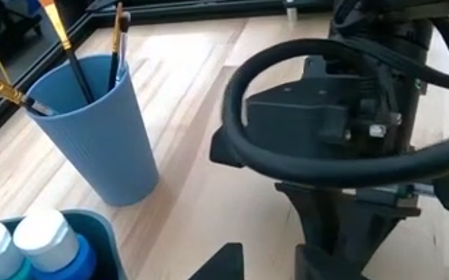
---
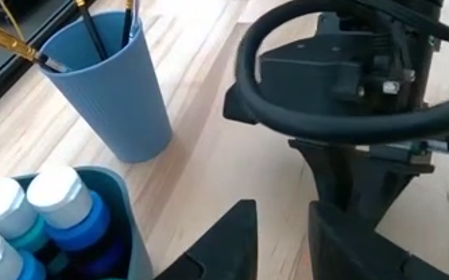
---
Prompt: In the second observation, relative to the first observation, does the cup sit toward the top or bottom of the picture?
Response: top

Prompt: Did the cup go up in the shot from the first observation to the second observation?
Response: yes

